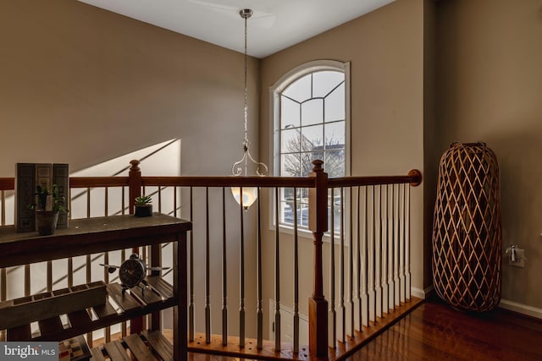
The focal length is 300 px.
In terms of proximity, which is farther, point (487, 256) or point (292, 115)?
point (292, 115)

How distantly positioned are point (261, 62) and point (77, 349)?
149 inches

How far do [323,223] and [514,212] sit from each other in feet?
5.31

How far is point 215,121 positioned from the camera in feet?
12.1

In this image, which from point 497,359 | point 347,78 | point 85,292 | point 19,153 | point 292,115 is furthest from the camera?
point 292,115

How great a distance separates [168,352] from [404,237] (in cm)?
189

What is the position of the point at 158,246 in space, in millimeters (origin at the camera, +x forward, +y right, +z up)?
(1917, -713, -420)

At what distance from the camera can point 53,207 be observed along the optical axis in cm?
114

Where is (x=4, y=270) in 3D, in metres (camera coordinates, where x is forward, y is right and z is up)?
(1.45, -1.28, -0.44)

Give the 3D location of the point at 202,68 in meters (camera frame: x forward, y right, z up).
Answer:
(3.58, -0.81, 1.33)

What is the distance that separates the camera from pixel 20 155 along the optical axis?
8.16 feet

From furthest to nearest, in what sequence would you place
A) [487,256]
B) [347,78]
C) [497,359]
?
[347,78] → [487,256] → [497,359]

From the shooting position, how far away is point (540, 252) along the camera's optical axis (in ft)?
7.02

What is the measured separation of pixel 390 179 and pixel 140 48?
2.76m

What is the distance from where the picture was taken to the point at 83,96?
2.79 m

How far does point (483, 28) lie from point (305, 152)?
205 cm

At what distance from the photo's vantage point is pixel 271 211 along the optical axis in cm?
411

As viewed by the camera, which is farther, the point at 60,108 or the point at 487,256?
the point at 60,108

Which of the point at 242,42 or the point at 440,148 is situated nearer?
the point at 440,148

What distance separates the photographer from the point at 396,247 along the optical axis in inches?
101

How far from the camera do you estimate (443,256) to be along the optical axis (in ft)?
7.34

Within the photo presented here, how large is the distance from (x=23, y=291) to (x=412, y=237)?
330cm

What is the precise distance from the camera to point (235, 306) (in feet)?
12.5
